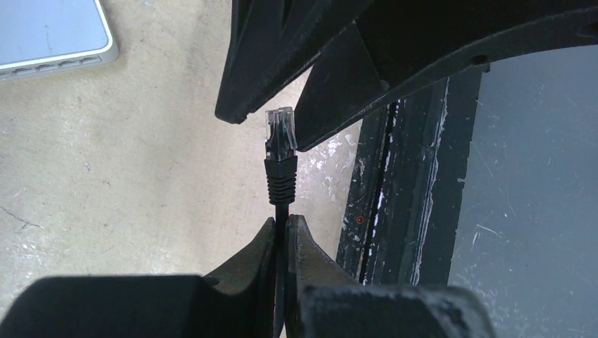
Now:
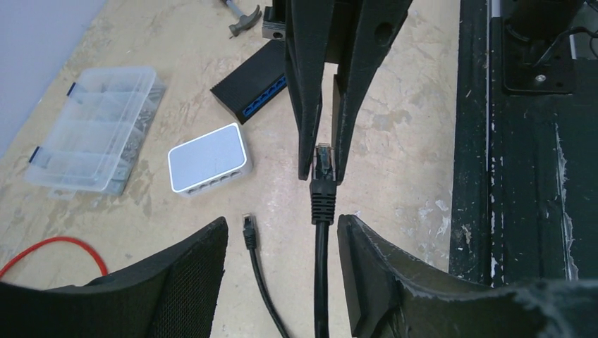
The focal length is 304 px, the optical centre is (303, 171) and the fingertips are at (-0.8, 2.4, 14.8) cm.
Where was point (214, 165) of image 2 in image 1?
[44, 36]
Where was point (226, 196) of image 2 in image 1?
[71, 92]
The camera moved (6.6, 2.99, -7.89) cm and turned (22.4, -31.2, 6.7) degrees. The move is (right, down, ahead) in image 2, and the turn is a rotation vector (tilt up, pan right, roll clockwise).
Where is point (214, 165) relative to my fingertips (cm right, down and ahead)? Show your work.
Same point in image 1: (44, 36)
Lens distortion: small
Corrected for the turn = (44, 36) rotated by (-22.4, 31.2, -6.7) degrees = (258, 194)
Disparity in x = 258 - 214 = 44 px
Pixels from centre = 258 - 303 = -45 px
Depth = (focal length * move right - pixels from centre * move ahead) / disparity = (304 * 6.6 - (-45) * (-7.89)) / 44 = (2006.4 - 355.05) / 44 = 1651.35 / 44 = 37.5 cm
Right of the camera: about -11.1 cm
Down from the camera: about -0.8 cm
Offset = (right, down, depth) - fingertips = (-11.1, -0.8, 37.5) - (-0.8, 2.4, 14.8) = (-10.3, -3.2, 22.7) cm
Would the fingertips close on that exact spot? no
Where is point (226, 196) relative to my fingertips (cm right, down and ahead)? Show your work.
Same point in image 1: (71, 92)
Lens distortion: small
Corrected for the turn = (71, 92) rotated by (-22.4, 31.2, -6.7) degrees = (273, 232)
Disparity in x = 273 - 226 = 47 px
Pixels from centre = 273 - 303 = -30 px
Depth = (focal length * move right - pixels from centre * move ahead) / disparity = (304 * 6.6 - (-30) * (-7.89)) / 47 = (2006.4 - 236.7) / 47 = 1769.7 / 47 = 37.7 cm
Right of the camera: about -9.7 cm
Down from the camera: about 3.0 cm
Offset = (right, down, depth) - fingertips = (-9.7, 3.0, 37.7) - (-0.8, 2.4, 14.8) = (-8.9, 0.6, 22.9) cm
Would the fingertips close on that exact spot? no
